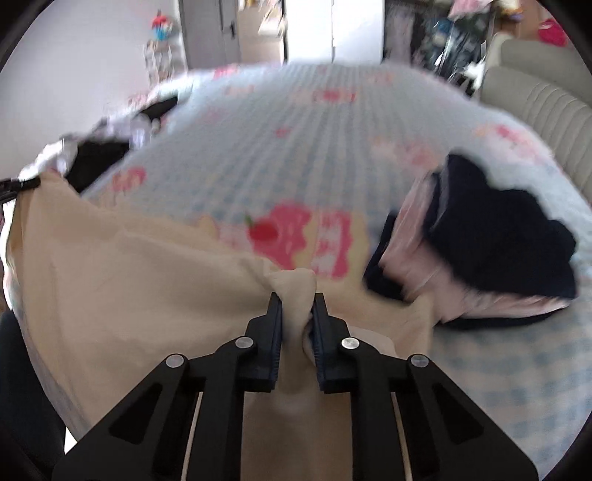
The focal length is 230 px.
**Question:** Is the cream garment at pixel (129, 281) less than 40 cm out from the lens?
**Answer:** yes

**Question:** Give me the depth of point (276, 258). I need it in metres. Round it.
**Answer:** 0.21 m

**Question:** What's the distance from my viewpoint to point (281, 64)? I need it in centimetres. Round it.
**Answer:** 82 cm

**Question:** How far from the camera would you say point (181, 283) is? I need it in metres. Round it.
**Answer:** 0.15 m

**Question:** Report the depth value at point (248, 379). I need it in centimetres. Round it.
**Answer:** 6 cm

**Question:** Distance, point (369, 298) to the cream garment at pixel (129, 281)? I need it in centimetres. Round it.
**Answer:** 21 cm

